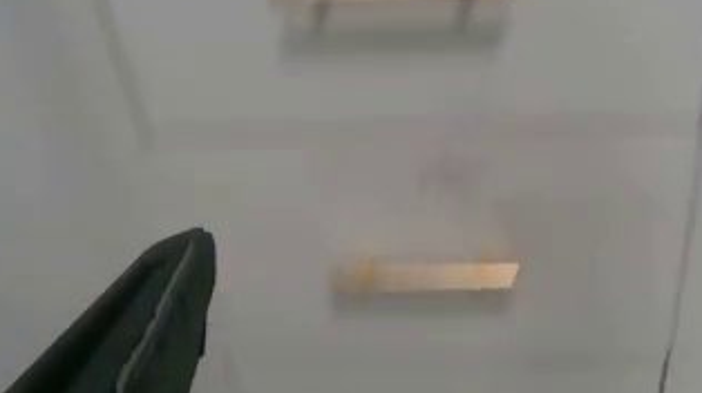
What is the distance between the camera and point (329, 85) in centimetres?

About 52.4 centimetres.

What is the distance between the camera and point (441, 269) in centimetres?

About 60.0 centimetres.

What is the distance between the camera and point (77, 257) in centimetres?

About 67.2 centimetres.

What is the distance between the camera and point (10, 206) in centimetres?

About 65.0 centimetres.

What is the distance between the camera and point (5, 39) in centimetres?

About 55.2 centimetres.

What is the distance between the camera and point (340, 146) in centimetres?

About 55.1 centimetres.

